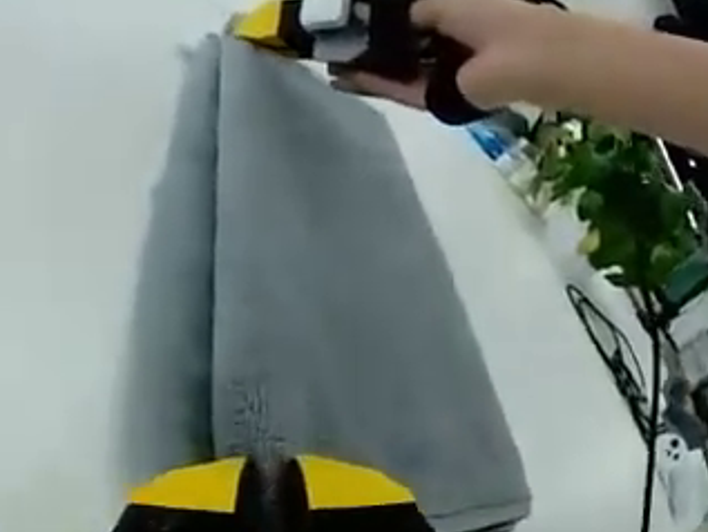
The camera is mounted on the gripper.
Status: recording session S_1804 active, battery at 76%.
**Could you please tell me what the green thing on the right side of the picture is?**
It is a leafy plant with a thin, dark stem.

**what's the real distance point x=284, y=443 to the towel at x=289, y=305**
49 mm

**how far away is the spot at x=619, y=204 from the camera in this shot**
705 mm

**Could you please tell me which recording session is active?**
The active recording session is S_1804.

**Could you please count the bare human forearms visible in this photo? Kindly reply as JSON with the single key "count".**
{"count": 1}

**Point x=434, y=159 and the spot at x=619, y=204: distance?**
371 mm

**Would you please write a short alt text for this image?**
Folded grey cloth on a white surface, handled with black and yellow grippers, with a leafy plant off to the side.

